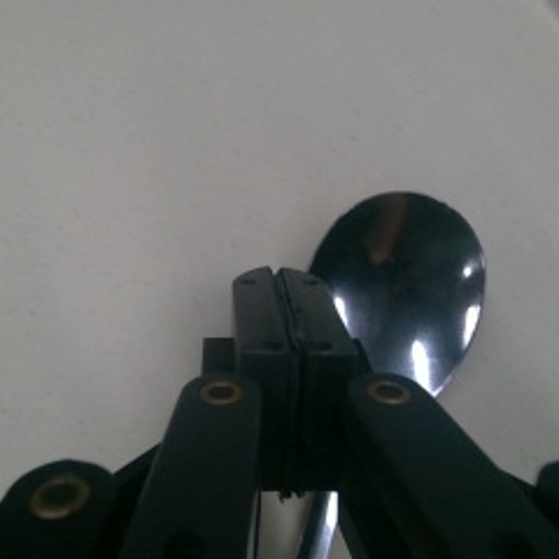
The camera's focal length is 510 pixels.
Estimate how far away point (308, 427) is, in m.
0.077
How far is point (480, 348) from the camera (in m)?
0.111
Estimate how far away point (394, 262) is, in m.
0.092
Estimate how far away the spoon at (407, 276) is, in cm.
9.7
